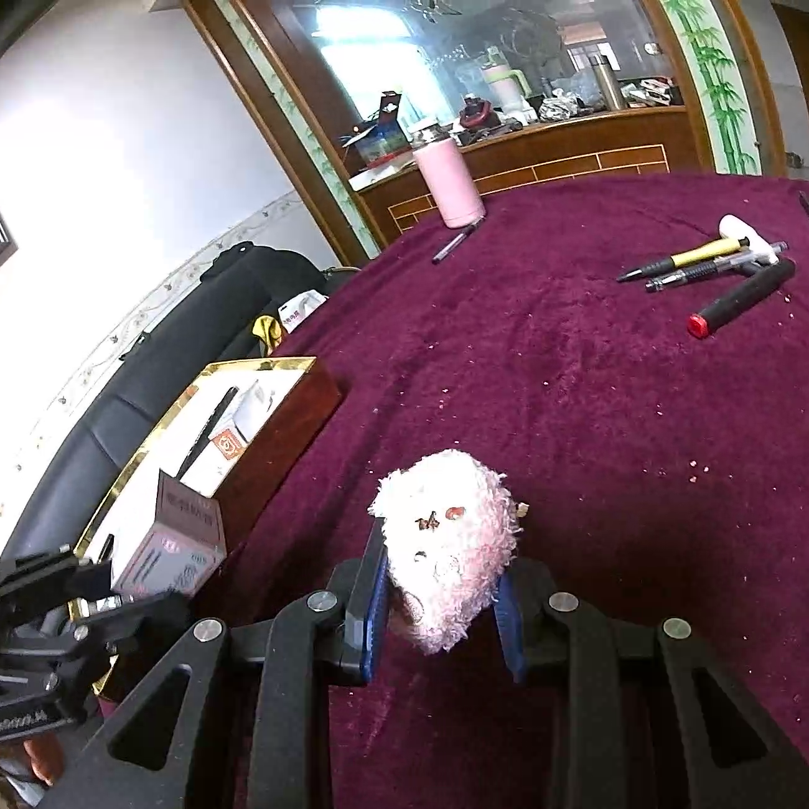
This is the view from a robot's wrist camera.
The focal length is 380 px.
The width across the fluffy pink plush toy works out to 1.4 inches.
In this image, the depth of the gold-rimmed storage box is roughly 11.0 inches.
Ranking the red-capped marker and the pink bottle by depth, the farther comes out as the pink bottle.
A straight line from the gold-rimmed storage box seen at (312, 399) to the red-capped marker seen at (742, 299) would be 12.6 inches long.
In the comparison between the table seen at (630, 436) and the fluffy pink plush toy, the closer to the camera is the fluffy pink plush toy.
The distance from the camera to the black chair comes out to 35.7 inches.
